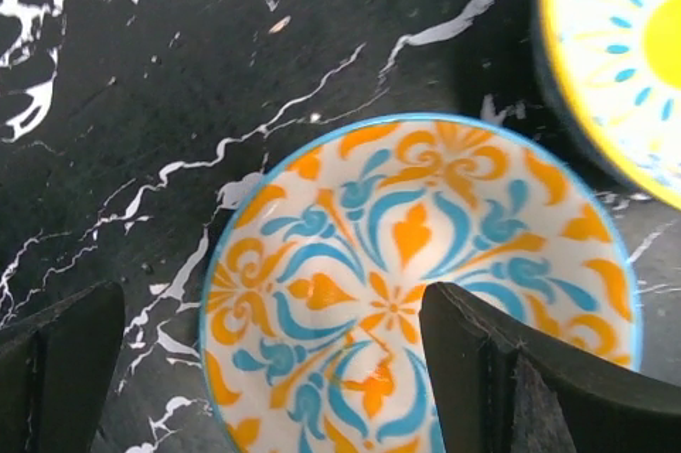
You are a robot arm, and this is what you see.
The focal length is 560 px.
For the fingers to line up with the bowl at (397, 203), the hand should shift four centimetres right.
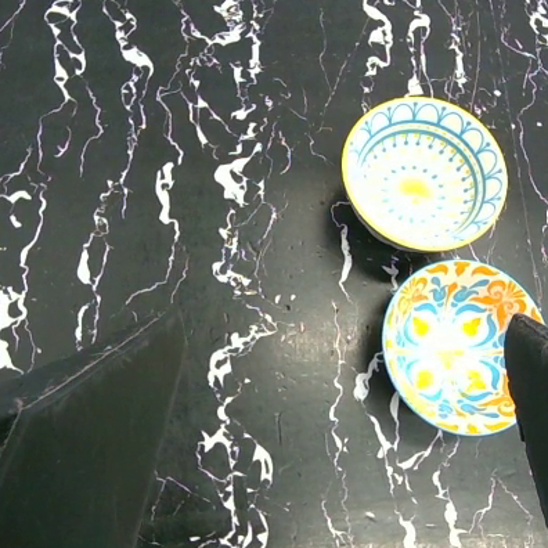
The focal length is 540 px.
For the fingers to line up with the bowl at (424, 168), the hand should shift six centimetres right.
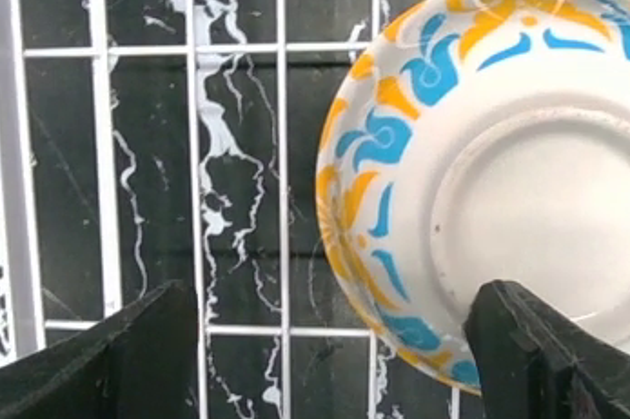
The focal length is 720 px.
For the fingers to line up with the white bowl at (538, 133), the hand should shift four centimetres right.
